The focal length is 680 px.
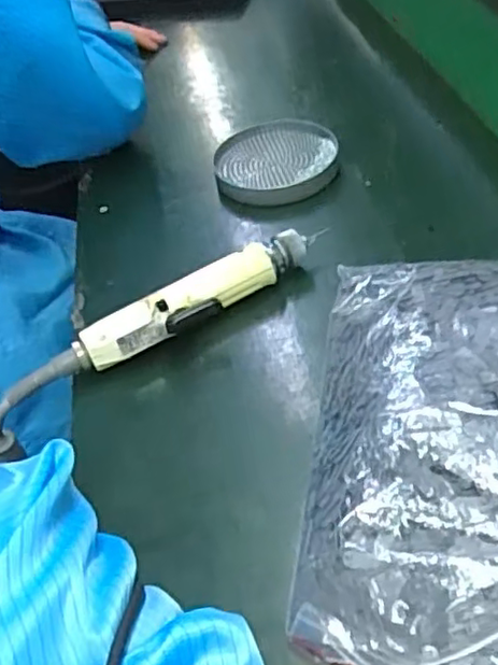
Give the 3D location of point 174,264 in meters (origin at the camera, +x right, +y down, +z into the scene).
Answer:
(-0.062, -0.058, 0.568)

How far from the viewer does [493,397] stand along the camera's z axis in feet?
1.222

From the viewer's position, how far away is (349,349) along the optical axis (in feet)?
1.424

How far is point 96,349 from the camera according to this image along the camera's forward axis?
1.499ft

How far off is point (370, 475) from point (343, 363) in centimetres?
8.8

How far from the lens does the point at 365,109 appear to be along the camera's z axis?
0.665 metres

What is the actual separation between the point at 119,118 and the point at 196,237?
0.460 ft

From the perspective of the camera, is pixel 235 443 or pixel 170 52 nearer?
pixel 235 443

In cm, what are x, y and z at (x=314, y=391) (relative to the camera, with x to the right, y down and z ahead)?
(4.2, 3.6, 43.1)

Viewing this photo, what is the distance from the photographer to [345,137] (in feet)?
2.135

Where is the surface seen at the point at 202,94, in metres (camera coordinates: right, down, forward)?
(-0.053, -0.271, 0.749)

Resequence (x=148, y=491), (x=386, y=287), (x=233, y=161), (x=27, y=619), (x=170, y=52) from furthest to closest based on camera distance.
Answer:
(x=170, y=52) > (x=233, y=161) > (x=386, y=287) > (x=148, y=491) > (x=27, y=619)

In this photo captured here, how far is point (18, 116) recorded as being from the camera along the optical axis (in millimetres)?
543

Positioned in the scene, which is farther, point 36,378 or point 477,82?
point 477,82

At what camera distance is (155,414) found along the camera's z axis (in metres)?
0.466

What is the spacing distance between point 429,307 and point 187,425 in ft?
0.576

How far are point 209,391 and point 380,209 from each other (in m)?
0.228

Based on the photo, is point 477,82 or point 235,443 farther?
point 477,82

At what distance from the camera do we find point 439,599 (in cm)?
31.0

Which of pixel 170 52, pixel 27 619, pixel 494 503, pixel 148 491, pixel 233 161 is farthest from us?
pixel 170 52

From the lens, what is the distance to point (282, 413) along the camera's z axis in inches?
17.02

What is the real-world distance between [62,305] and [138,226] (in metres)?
0.220

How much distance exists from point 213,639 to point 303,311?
267 millimetres
